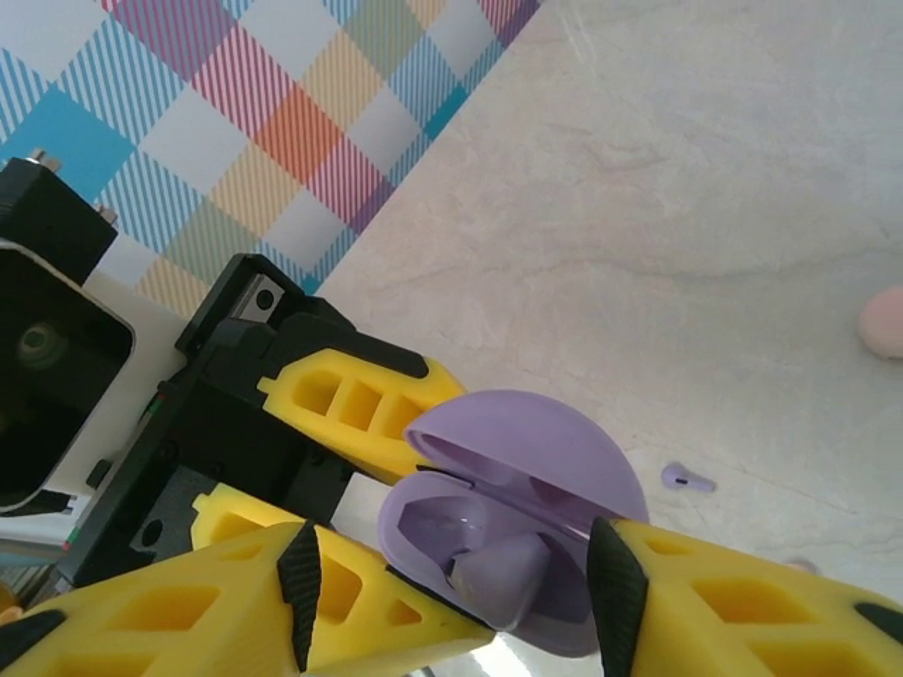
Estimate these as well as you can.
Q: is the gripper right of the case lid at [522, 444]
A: No.
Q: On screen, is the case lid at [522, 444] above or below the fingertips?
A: In the image, the case lid at [522, 444] is above the fingertips.
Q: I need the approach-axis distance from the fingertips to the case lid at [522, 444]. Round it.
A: It's 1 cm.
